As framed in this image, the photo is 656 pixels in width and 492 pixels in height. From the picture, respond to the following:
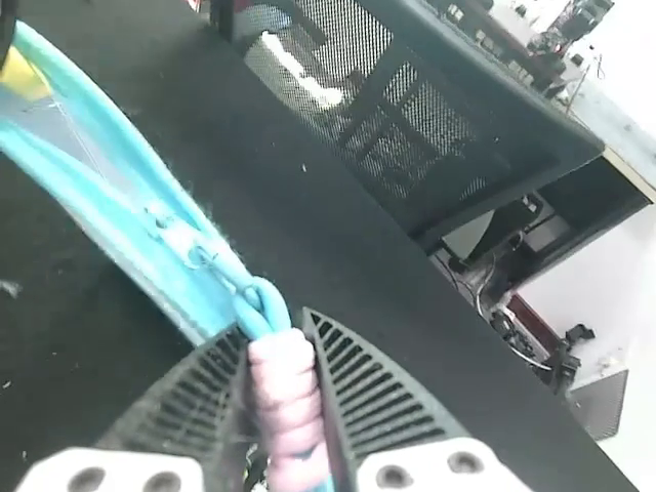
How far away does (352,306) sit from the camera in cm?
40.0

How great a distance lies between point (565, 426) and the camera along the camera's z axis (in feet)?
1.433

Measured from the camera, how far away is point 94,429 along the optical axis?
26.8cm

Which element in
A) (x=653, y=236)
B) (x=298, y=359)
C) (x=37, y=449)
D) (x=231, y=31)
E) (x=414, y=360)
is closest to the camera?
(x=298, y=359)

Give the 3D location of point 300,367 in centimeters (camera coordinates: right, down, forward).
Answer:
(-0.5, 3.0, 11.0)

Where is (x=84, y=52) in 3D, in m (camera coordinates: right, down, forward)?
(-0.215, -0.168, 0.423)

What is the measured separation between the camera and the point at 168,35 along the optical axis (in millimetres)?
496

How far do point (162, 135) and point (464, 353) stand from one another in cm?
33.6

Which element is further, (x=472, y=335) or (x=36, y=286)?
(x=472, y=335)

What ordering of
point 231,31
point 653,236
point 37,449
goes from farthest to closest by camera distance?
point 653,236, point 231,31, point 37,449

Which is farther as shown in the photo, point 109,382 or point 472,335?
point 472,335

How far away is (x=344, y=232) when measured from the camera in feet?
1.470

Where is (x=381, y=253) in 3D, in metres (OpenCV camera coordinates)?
(0.058, 0.015, 0.456)

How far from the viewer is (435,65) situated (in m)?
0.492

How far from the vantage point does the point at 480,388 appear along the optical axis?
0.415 meters

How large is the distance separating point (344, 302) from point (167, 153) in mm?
199

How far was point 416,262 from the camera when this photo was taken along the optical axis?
0.472 metres

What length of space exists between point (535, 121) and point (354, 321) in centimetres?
27.0

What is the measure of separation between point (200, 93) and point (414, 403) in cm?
43.6

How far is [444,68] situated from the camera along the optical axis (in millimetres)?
487

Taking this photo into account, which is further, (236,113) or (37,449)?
(236,113)

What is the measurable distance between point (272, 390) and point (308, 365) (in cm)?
1.0

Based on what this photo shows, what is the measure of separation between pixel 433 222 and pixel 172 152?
0.322m
